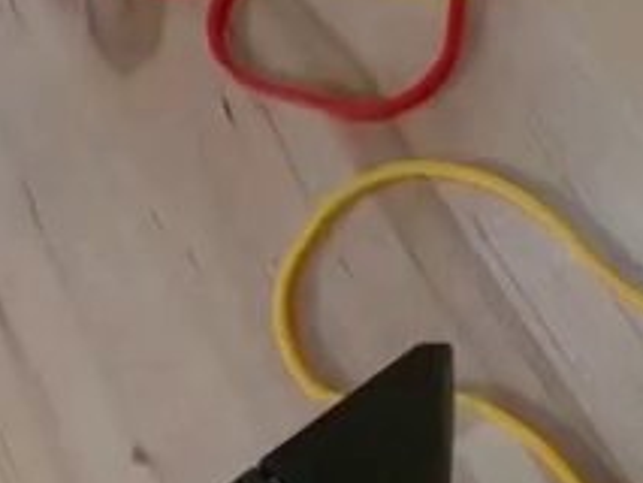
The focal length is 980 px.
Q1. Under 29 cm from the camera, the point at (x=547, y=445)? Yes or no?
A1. yes

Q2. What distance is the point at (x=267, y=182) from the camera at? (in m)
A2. Close to 0.173 m.

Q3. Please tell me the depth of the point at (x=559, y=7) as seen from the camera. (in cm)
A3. Approximately 15.7 cm.

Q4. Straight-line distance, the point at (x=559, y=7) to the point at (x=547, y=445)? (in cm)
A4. Around 7.1 cm, point to point.

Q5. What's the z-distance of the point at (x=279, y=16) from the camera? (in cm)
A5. Close to 18.1 cm.

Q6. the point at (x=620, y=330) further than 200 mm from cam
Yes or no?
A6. no

